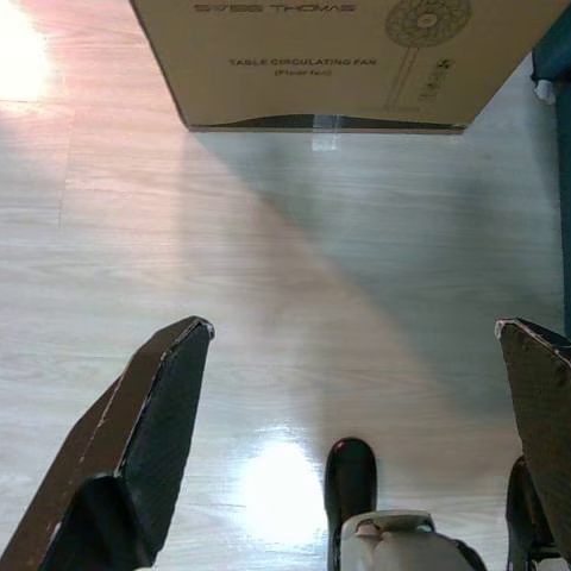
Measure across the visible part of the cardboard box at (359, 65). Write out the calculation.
Actual span ≈ 39.7 cm
Edge pixels: (158, 65), (518, 65)
Apparent span = 518 − 158 = 360 px
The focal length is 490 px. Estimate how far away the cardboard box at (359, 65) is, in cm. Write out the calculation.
Distance = focal length × actual span ÷ apparent span = 490 × 39.7 ÷ 360 = 54.0 cm
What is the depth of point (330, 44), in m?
0.496
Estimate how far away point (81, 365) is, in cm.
63.6
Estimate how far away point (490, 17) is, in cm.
46.0
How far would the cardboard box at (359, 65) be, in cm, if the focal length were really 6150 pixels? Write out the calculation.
Distance = focal length × actual span ÷ apparent span = 6150 × 39.7 ÷ 360 = 678.2 cm
